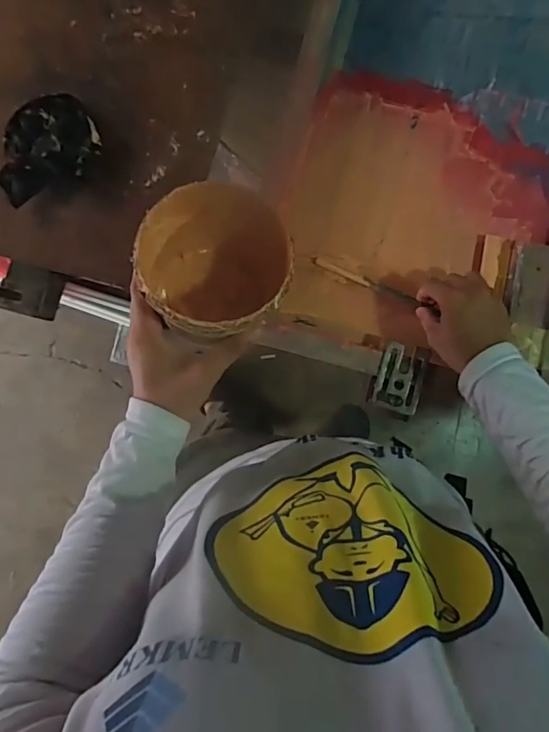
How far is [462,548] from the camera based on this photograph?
352 millimetres

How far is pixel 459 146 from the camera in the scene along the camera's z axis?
0.589m

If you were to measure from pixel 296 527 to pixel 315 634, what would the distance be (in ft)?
0.341

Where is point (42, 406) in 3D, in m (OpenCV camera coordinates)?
(-0.738, 0.124, 1.644)

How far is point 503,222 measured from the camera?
57.8 centimetres

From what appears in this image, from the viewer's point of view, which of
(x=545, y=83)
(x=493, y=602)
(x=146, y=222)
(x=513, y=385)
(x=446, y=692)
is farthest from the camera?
(x=545, y=83)

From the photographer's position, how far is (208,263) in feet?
1.685

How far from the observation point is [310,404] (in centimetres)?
150.5

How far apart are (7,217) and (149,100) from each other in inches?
9.69

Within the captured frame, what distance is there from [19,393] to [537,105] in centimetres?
162.2

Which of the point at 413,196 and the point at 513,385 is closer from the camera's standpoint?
the point at 513,385

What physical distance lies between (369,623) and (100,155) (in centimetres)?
63.1

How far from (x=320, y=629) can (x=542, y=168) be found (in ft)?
1.947

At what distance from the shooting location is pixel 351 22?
616 millimetres

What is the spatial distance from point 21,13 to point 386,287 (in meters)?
0.631

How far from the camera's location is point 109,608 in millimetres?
403

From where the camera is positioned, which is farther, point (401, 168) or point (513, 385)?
point (401, 168)

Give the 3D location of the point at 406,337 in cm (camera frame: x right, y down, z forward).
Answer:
(16.4, -3.6, 57.9)

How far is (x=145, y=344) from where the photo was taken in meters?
0.429

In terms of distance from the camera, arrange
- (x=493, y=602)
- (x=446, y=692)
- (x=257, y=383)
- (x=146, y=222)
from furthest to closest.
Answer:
(x=257, y=383)
(x=146, y=222)
(x=493, y=602)
(x=446, y=692)

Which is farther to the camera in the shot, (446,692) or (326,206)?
(326,206)

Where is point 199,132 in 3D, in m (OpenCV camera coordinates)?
(-0.097, -0.314, 0.642)

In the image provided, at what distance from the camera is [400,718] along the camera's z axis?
0.678 ft
